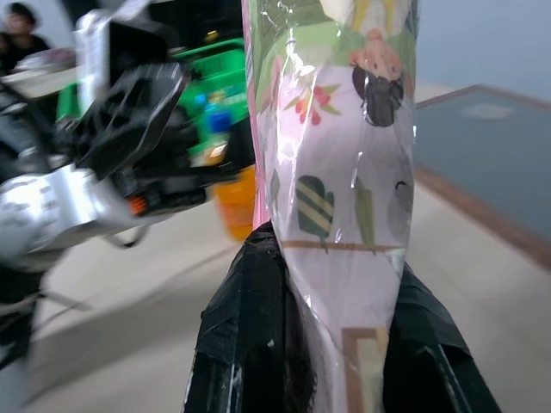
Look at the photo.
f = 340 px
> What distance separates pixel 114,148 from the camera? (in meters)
0.123
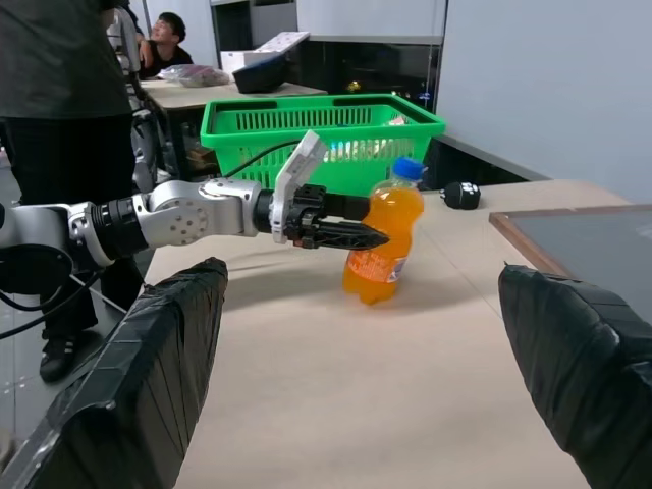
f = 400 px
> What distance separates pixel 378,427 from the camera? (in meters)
0.298
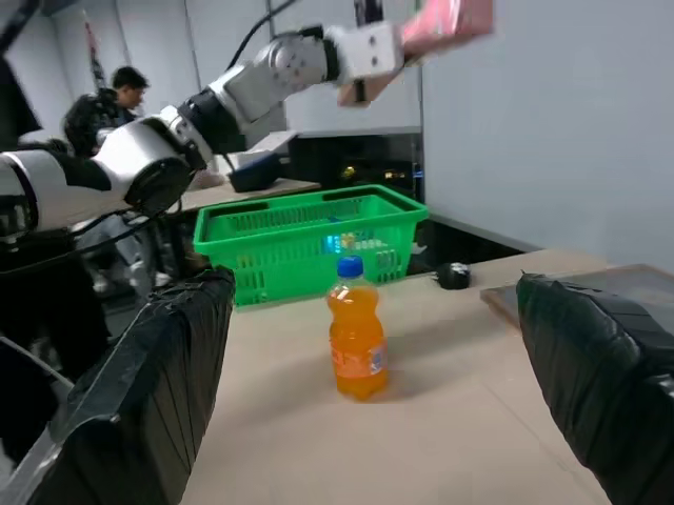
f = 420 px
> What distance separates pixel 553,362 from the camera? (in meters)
0.083
